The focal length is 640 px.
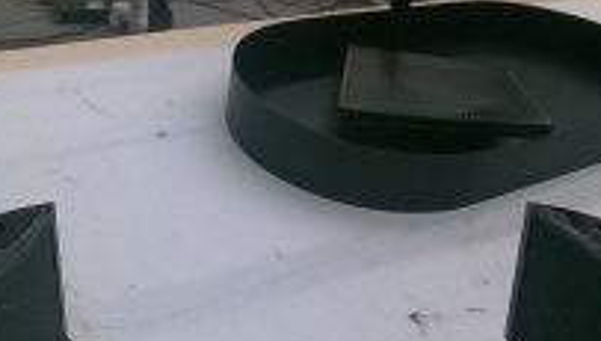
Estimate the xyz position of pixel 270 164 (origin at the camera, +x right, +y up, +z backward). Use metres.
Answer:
(-0.014, 0.002, -0.299)

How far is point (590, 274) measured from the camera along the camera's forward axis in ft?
0.298

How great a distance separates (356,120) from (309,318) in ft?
0.375

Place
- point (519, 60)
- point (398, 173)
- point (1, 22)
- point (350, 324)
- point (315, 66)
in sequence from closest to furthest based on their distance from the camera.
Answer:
point (350, 324) → point (398, 173) → point (315, 66) → point (519, 60) → point (1, 22)

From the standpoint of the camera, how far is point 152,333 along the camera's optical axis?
0.205 m

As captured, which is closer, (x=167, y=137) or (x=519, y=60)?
(x=167, y=137)

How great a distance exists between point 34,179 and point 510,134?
0.709 feet

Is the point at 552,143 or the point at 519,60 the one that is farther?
the point at 519,60

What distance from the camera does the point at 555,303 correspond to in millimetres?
98

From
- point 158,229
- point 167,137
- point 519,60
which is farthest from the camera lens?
point 519,60

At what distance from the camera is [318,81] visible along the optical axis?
0.392 meters

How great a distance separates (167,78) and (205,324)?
195mm

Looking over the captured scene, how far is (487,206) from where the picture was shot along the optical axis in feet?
1.008

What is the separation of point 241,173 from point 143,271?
3.26 inches

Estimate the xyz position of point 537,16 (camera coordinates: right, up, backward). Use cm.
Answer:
(16.5, 10.7, -48.6)

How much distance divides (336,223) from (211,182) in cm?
5.9

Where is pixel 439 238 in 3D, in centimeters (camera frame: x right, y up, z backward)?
(5.8, -3.0, -27.9)

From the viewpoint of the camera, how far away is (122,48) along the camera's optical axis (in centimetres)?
40.9

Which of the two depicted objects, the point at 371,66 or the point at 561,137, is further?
the point at 371,66

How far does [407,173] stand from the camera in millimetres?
280

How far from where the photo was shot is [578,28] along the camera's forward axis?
477mm

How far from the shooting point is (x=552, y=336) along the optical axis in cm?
9.9

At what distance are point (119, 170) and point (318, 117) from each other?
11.9 cm
